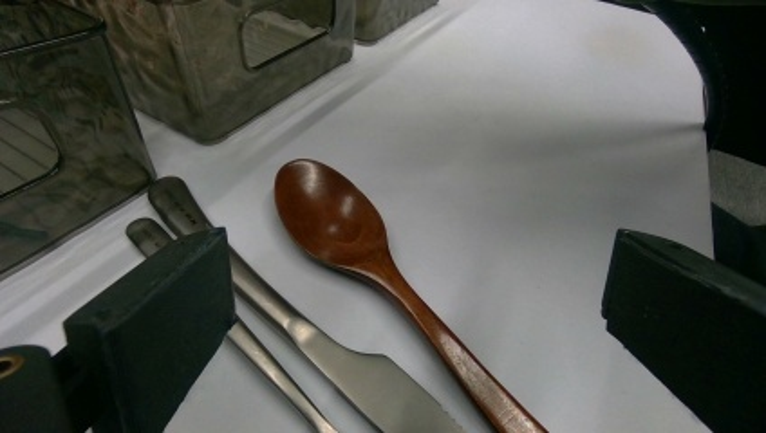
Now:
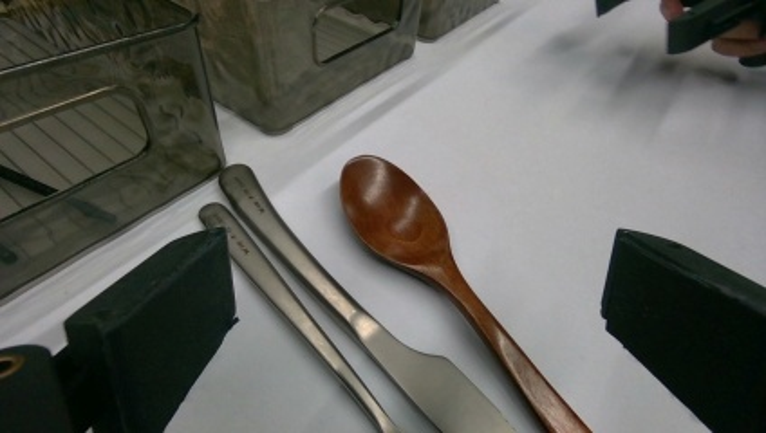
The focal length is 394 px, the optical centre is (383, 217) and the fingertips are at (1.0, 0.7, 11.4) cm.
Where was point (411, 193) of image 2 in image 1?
[348, 194]
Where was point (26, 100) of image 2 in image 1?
out of view
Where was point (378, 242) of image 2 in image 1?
[316, 246]
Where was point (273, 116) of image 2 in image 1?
[206, 125]
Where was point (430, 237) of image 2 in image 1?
[369, 236]
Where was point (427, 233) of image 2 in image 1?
[366, 233]
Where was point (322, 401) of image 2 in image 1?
[260, 411]
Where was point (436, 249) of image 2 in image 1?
[374, 248]
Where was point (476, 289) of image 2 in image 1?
[413, 284]
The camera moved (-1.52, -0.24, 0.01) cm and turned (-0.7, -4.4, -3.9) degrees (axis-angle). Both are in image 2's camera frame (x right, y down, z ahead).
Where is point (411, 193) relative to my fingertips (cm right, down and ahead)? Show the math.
Same point in image 1: (348, 194)
Lens distortion: small
Without the rotation = (348, 194) rotated by (0.7, 4.4, 3.9) degrees = (380, 188)
Shift in x = 380 − 411 = -31 px
Pixels from centre = 380 − 383 = -3 px
Depth = (focal length × move right − pixels from centre × move ahead) / shift = (394 × (-1.52) − (-3) × 0.01) / (-31) = (-598.88 − (-0.03)) / (-31) = -598.85 / (-31) = 19.3 cm
Right of the camera = (x − centre x) × depth / focal length = (411 − 383) × 19.3 / 394 = 1.4 cm
Down from the camera = (y − centre y) × depth / focal length = (193 − 217) × 19.3 / 394 = -1.2 cm
Offset = (right, down, depth) − fingertips = (1.4, -1.2, 19.3) − (1.0, 0.7, 11.4) = (0.4, -1.9, 7.9) cm
If I closed now, would that point be between the fingertips? no
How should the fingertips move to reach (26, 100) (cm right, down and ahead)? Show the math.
Same point in image 1: out of view, so can't triangulate
Depth ≈ 12.3 cm
Right of the camera ≈ -11.3 cm
Down from the camera ≈ -3.7 cm
Offset = (right, down, depth) − fingertips = (-11.3, -3.7, 12.3) − (1.0, 0.7, 11.4) = (-12.3, -4.4, 0.9) cm
If I closed now, would that point be between the fingertips? no
